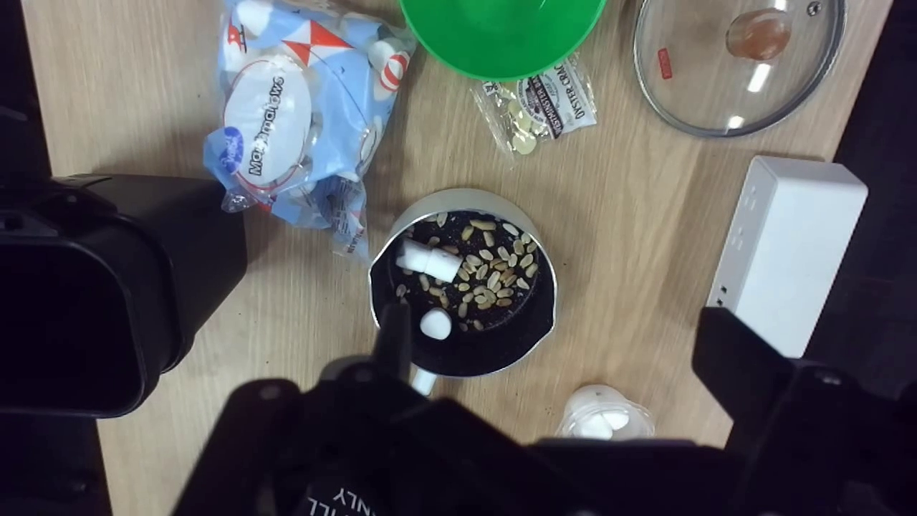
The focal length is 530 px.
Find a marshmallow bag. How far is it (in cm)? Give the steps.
Location: (313, 59)
Endpoints: (224, 103), (380, 138)
Size in pixels = √((380 − 224)² + (138 − 103)²) = 160 px
True size ≈ 12.3 cm
Distance from the camera = focal length × true size / size in pixels = 530 × 12.3 / 160 = 40.7 cm
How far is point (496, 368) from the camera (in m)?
0.487
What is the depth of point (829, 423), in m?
0.093
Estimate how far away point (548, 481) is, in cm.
7.5
